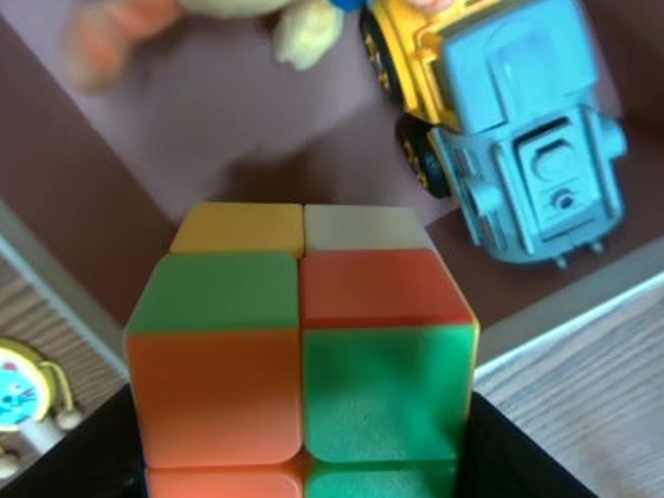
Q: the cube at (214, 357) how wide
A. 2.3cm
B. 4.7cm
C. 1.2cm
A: A
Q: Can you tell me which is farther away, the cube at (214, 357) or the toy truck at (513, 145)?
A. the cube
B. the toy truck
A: B
